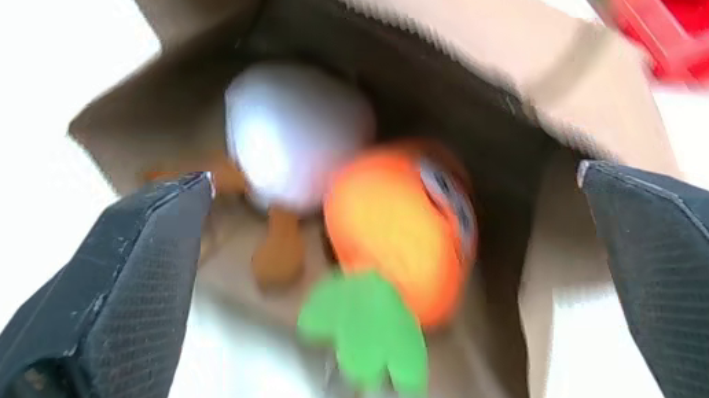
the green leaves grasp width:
28 mm
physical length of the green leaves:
47 mm
